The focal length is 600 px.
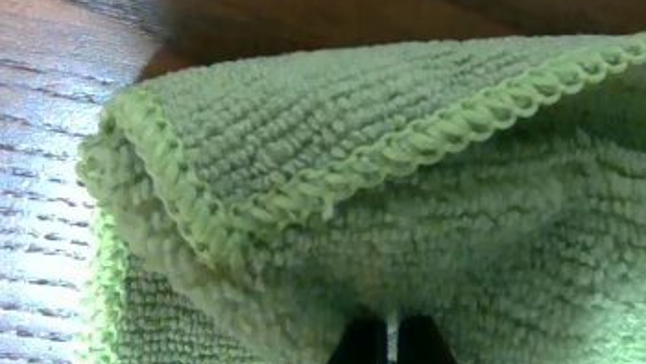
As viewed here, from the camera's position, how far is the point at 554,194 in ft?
0.264

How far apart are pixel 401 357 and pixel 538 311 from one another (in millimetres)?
22

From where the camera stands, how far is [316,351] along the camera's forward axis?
82mm

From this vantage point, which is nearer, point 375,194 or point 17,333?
point 375,194

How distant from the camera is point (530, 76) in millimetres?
69

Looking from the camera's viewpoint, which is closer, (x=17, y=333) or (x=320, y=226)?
(x=320, y=226)

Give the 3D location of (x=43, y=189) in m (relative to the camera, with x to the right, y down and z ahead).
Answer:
(-0.039, 0.001, 0.090)

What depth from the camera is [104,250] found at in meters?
0.086

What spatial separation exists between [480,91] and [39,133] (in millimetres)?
60

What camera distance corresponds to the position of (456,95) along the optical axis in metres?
0.070

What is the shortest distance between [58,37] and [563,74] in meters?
0.066

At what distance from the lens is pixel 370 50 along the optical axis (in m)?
0.077

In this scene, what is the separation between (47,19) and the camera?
0.081 metres

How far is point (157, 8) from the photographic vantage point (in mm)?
81

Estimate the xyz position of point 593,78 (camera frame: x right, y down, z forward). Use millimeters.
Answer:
(33, -13, 70)

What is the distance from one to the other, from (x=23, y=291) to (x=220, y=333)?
0.105 feet

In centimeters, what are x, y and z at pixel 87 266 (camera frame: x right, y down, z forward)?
(-3.3, 1.2, 8.9)

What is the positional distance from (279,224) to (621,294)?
53 mm

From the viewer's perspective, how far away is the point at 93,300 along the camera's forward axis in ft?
0.288

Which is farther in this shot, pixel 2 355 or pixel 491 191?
pixel 2 355

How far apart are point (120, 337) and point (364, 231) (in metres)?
0.038
